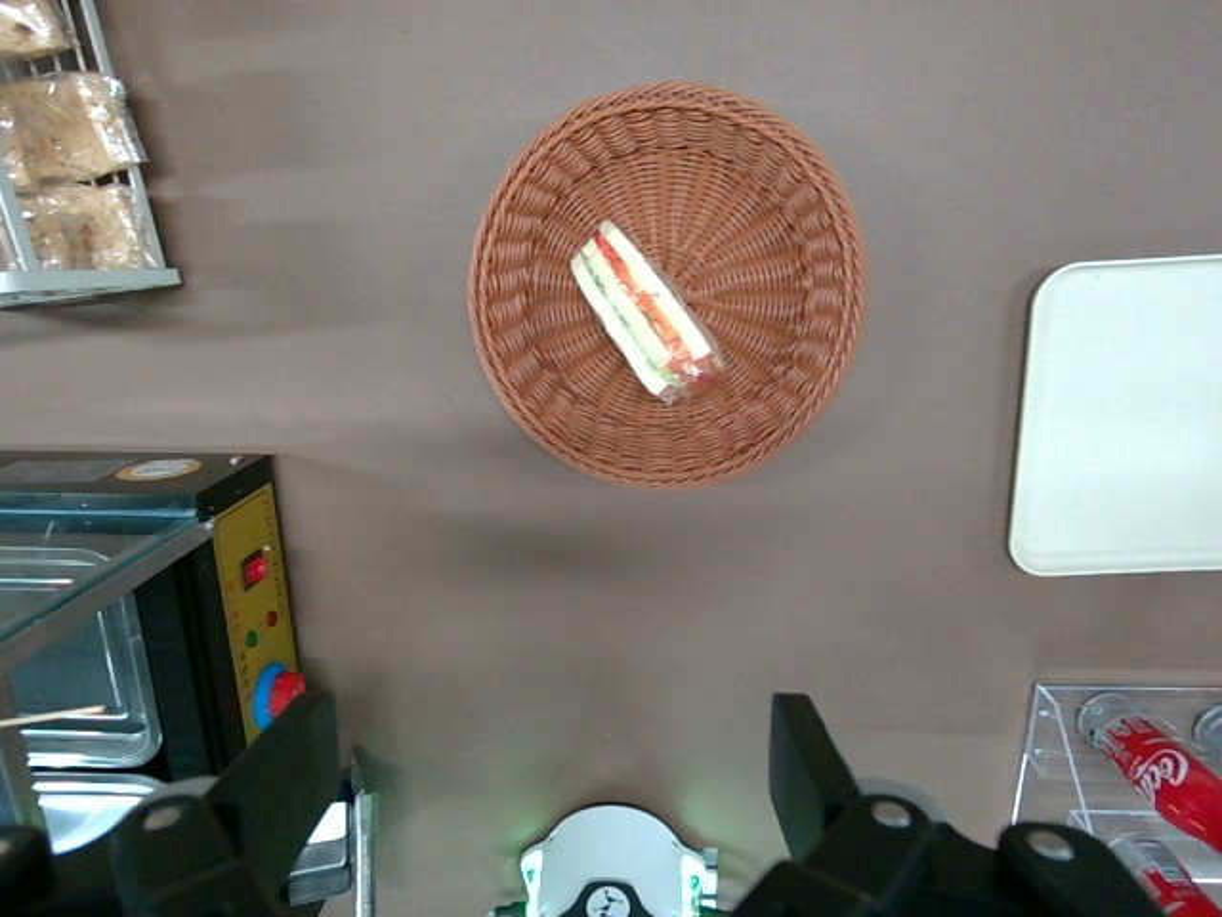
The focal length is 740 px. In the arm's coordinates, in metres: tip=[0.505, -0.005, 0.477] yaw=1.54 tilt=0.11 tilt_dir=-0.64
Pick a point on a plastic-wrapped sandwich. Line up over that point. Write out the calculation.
Plastic-wrapped sandwich: pixel (673, 354)
Going straight down, the gripper lands at: (632, 389)
Offset right in the image ~ 0.030 m
Offset up in the image ~ 0.041 m
Image right, in the arm's axes = (cos(yaw), sin(yaw)) = (cos(1.54), sin(1.54)) = (0.031, 1.000)
Image up, in the arm's axes = (-sin(yaw), cos(yaw)) = (-1.000, 0.031)
Move = offset right * image right + offset up * image up = 0.030 * (0.031, 1.000) + 0.041 * (-1.000, 0.031) = (-0.040, 0.031) m
Target = tip + move = (0.505, -0.005) + (-0.040, 0.031) = (0.465, 0.026) m
Length of the move = sqrt((-0.040)**2 + 0.031**2) = 0.051 m
Already lined up (within 0.02 m)? 0.051 >= 0.02, so no
